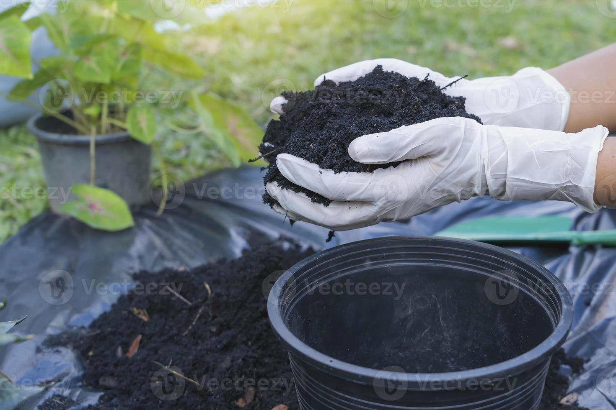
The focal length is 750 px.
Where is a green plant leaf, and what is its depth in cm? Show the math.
Position in the image: (98, 208)
Edge pixels: (62, 204), (134, 222)
Span in the image = sqrt((134 - 62)^2 + (222 - 204)^2) = 74 px
True span ≈ 7.9 cm
Distance from the camera = focal length * true span / span in the image = 750 * 7.9 / 74 = 80.1 cm
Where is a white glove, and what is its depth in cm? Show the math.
Position in the image: (444, 171)
Edge pixels: (269, 193), (597, 154)
Span in the image = sqrt((597 - 269)^2 + (193 - 154)^2) = 330 px
True span ≈ 24.5 cm
Distance from the camera = focal length * true span / span in the image = 750 * 24.5 / 330 = 55.7 cm
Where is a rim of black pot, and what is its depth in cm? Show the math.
Position in the image: (430, 378)
Edge pixels: (270, 321), (570, 326)
Span in the image = sqrt((570 - 270)^2 + (326 - 321)^2) = 300 px
True span ≈ 18.7 cm
Distance from the camera = focal length * true span / span in the image = 750 * 18.7 / 300 = 46.8 cm
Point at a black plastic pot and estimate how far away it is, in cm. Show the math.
Position in the image: (76, 162)
Edge pixels: (29, 130), (148, 178)
Span in the image = sqrt((148 - 29)^2 + (178 - 130)^2) = 128 px
True span ≈ 14.8 cm
Distance from the camera = focal length * true span / span in the image = 750 * 14.8 / 128 = 86.7 cm
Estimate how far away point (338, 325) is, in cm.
56.5
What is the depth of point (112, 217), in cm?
79.6
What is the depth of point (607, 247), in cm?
72.9
